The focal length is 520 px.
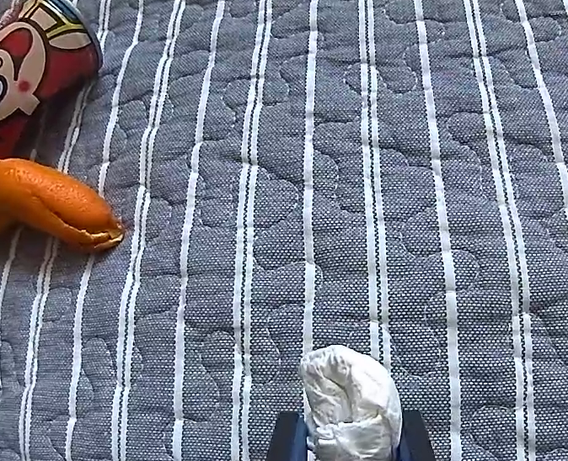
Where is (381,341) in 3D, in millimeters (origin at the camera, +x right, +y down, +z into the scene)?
(28, 33, 148)

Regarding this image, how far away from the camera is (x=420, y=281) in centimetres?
15.2

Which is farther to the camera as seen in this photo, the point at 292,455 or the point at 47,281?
the point at 47,281

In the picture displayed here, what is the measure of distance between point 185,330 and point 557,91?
0.156m

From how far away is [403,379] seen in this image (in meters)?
0.142

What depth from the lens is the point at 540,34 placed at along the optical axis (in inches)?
7.02

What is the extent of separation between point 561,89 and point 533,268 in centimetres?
7.3

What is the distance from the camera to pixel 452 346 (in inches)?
5.61

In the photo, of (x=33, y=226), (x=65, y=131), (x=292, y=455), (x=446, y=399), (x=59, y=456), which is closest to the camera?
(x=292, y=455)

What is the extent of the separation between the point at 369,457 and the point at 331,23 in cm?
16.6

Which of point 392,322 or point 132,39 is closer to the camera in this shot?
point 392,322

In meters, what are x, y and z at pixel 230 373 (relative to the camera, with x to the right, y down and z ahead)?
(-0.017, 0.044, 0.157)

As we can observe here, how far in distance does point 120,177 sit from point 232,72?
6.1cm

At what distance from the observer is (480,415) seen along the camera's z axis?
134 millimetres

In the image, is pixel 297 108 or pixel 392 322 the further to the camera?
pixel 297 108

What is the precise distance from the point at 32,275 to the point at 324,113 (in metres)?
0.131

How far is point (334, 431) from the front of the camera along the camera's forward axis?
105mm

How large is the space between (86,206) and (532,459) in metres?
0.172

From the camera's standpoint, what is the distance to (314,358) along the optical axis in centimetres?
12.0

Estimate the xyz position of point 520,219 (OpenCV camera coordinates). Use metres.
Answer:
(0.074, -0.005, 0.152)

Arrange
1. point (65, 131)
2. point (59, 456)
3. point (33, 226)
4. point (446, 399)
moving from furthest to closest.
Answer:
point (65, 131)
point (33, 226)
point (59, 456)
point (446, 399)

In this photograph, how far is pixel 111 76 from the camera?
0.224 meters

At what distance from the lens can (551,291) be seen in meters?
0.141
